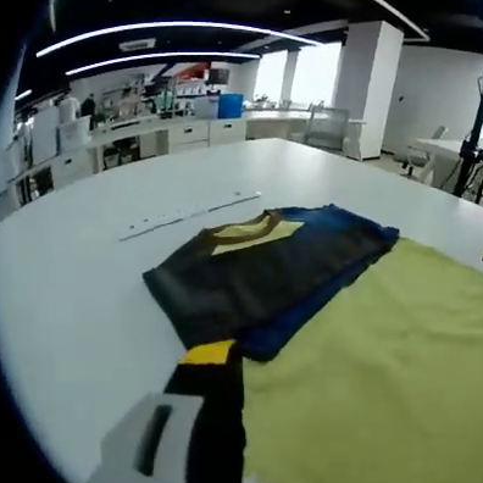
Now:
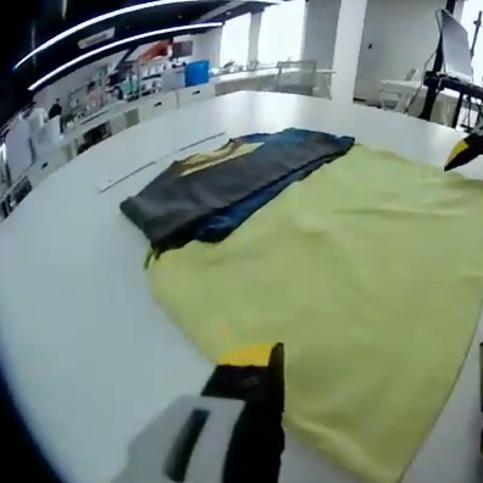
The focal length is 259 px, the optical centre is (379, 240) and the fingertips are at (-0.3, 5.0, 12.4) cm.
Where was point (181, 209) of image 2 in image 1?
[219, 310]
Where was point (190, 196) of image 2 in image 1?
[227, 292]
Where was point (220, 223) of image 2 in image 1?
[265, 339]
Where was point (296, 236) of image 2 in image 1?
[350, 366]
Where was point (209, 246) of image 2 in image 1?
[254, 365]
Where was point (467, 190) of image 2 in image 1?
out of view
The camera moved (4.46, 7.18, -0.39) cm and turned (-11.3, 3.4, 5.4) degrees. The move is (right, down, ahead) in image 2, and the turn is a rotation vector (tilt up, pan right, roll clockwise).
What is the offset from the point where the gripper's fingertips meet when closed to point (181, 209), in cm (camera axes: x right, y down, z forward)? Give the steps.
Match in image 1: (219, 310)
Lens distortion: too large to triangulate
Estimated depth ≈ 20.9 cm
Right of the camera ≈ -20.6 cm
Down from the camera ≈ -3.3 cm
Offset = (right, down, depth) - fingertips = (-20.6, -3.3, 20.9) - (-0.3, 5.0, 12.4) = (-20.3, -8.3, 8.5) cm
Between the fingers? no
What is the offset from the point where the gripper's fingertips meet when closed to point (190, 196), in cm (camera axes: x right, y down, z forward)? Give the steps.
Match in image 1: (227, 292)
Lens distortion: too large to triangulate
Estimated depth ≈ 22.8 cm
Right of the camera ≈ -20.9 cm
Down from the camera ≈ -4.8 cm
Offset = (right, down, depth) - fingertips = (-20.9, -4.8, 22.8) - (-0.3, 5.0, 12.4) = (-20.6, -9.8, 10.4) cm
Between the fingers? no
